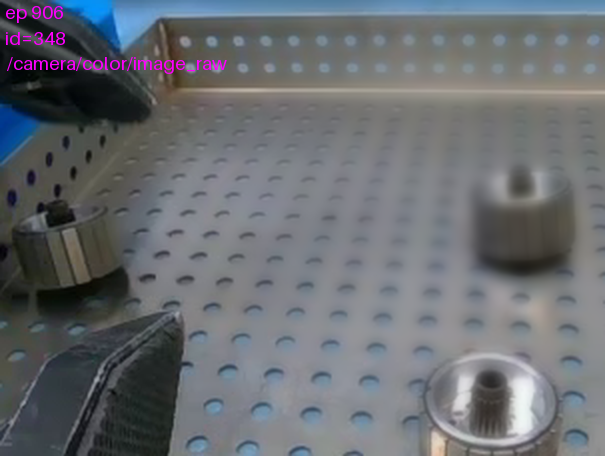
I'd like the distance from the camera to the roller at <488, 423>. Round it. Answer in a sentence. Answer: The depth is 19cm.
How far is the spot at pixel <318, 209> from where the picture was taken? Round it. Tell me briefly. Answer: Depth: 32cm.
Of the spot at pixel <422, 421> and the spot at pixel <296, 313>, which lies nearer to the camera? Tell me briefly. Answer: The spot at pixel <422, 421>, it seems.
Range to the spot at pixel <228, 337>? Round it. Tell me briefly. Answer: 26cm, roughly.
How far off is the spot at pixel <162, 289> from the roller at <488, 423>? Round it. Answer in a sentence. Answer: It's about 14cm.
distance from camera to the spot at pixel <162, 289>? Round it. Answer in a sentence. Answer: It's 29cm away.
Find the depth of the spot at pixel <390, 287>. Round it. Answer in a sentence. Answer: It's 28cm away.
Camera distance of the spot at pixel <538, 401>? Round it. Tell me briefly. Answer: 19cm.
